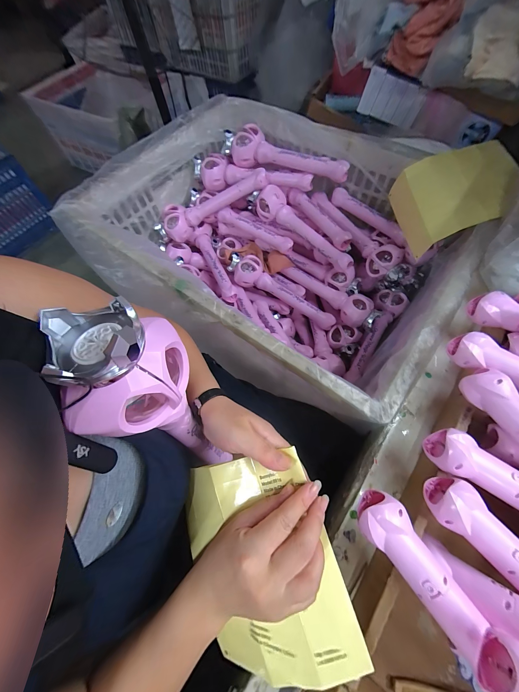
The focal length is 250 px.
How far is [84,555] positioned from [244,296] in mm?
667

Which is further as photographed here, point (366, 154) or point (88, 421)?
point (366, 154)

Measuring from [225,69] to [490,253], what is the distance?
1744 millimetres

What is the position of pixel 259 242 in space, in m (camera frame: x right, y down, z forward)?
(-0.001, -0.335, 0.813)

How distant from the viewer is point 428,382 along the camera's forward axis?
39.6 cm

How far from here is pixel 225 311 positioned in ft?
1.456

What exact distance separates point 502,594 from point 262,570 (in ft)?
0.798

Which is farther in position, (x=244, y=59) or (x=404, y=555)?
(x=244, y=59)

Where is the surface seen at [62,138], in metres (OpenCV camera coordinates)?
(-1.242, -1.305, 1.579)

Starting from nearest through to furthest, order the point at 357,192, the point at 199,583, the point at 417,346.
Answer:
1. the point at 199,583
2. the point at 417,346
3. the point at 357,192

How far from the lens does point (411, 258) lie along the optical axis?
67.3 cm

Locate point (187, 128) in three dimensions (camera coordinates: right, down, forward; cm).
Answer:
(-20.1, -60.3, 69.6)

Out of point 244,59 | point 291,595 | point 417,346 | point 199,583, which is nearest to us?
point 291,595

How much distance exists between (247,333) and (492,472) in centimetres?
35.2

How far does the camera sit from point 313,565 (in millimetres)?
201

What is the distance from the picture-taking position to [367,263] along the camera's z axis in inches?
28.05

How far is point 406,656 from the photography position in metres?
0.274

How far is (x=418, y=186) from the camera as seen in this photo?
60.3cm

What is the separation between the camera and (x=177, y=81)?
1394 millimetres

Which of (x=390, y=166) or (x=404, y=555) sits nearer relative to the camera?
(x=404, y=555)

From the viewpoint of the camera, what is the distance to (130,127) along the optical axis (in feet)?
3.466

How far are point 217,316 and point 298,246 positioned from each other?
1.535 ft

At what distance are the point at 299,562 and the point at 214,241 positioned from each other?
0.857 meters
